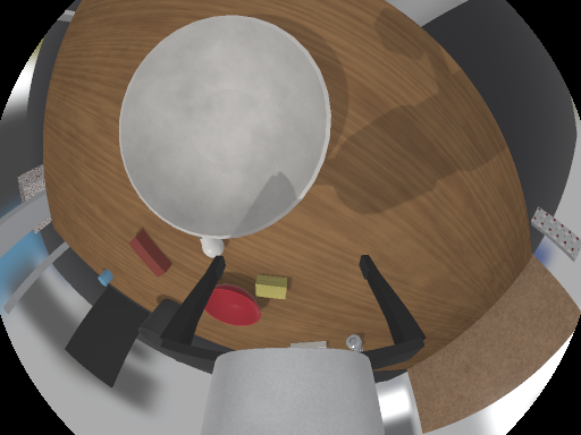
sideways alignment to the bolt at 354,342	Right by 13.0 cm.
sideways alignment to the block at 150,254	Left by 20.6 cm.
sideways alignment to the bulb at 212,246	Left by 9.0 cm.
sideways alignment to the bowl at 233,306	Left by 9.7 cm.
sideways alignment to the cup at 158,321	Left by 23.4 cm.
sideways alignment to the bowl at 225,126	Left by 6.5 cm.
